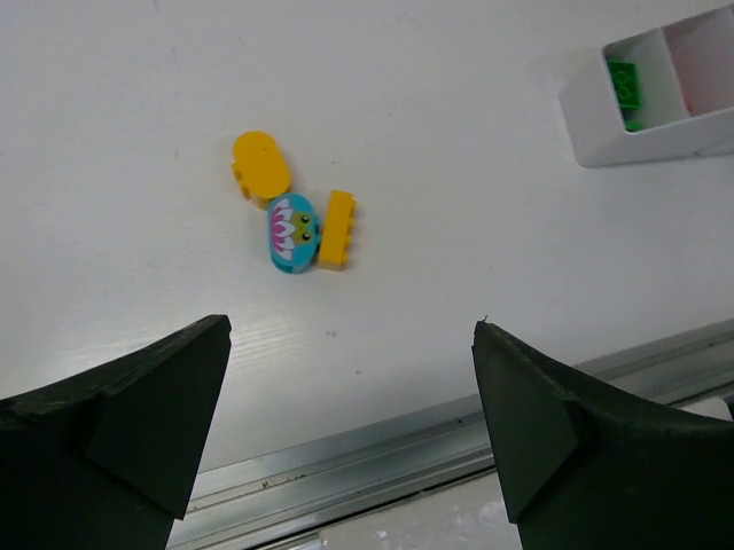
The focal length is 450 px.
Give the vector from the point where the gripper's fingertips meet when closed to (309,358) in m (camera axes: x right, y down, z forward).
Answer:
(-0.044, 0.051, 0.236)

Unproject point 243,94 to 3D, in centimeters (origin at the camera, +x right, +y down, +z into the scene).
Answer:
(-11.6, -17.4, 42.2)

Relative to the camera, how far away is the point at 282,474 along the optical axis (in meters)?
0.369

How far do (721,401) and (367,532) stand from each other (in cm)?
36.3

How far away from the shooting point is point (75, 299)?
364 mm

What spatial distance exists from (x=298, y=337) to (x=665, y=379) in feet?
1.202

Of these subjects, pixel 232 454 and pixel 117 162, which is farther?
pixel 117 162

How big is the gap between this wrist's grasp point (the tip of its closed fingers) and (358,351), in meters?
0.249

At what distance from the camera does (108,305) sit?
1.205 ft

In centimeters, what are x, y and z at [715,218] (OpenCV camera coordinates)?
(37.8, -6.6, 48.3)

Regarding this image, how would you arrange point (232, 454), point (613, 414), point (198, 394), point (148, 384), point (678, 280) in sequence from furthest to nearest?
point (678, 280) → point (232, 454) → point (198, 394) → point (148, 384) → point (613, 414)

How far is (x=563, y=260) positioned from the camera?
0.443 m

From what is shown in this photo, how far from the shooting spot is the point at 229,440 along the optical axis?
363 millimetres

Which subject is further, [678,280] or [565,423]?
[678,280]

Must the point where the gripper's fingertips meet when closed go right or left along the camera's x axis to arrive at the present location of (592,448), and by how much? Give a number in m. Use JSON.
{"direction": "right", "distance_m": 0.042}

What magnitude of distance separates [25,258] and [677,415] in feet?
1.449

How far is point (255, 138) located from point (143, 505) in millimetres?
337

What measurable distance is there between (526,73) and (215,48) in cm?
32.1

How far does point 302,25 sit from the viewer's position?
447 millimetres

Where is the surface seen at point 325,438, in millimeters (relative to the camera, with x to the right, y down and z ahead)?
(-35, 134, 378)

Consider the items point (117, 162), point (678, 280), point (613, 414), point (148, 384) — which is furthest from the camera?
point (678, 280)

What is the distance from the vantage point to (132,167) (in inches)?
15.42

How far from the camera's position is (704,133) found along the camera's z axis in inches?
16.79

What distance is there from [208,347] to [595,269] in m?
0.420

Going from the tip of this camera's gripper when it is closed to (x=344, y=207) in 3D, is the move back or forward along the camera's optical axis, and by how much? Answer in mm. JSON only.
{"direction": "forward", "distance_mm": 236}

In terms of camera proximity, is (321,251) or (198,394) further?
(321,251)

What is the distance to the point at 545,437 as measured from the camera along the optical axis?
9.0 cm
